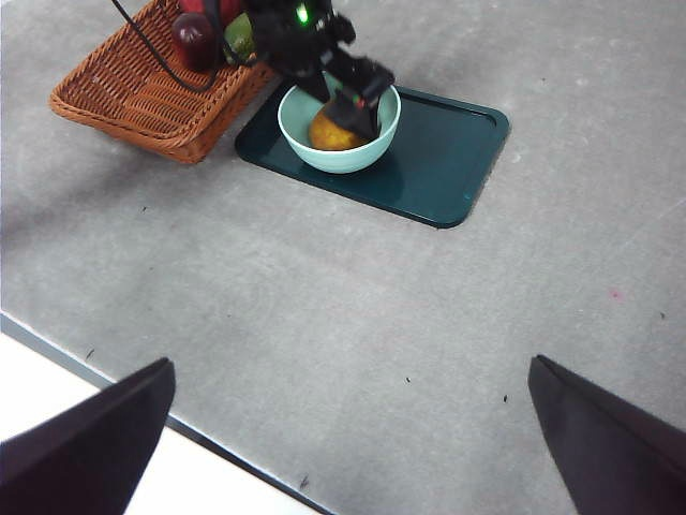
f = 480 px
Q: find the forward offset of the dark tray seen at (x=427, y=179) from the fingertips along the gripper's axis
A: About 0.374 meters.
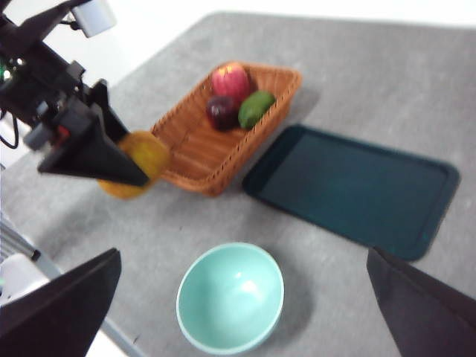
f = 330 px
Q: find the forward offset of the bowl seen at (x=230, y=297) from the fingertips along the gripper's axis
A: About 0.225 meters.
